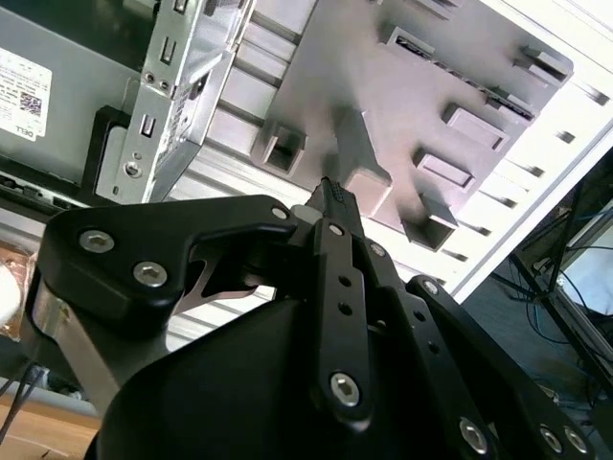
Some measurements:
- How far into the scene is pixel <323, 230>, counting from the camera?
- 11.7 centimetres
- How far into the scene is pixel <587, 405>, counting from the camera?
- 188.9 centimetres
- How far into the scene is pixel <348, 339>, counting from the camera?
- 7.8 centimetres
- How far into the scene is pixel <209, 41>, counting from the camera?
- 19.9 centimetres
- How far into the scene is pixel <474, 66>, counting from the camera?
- 31.6 centimetres
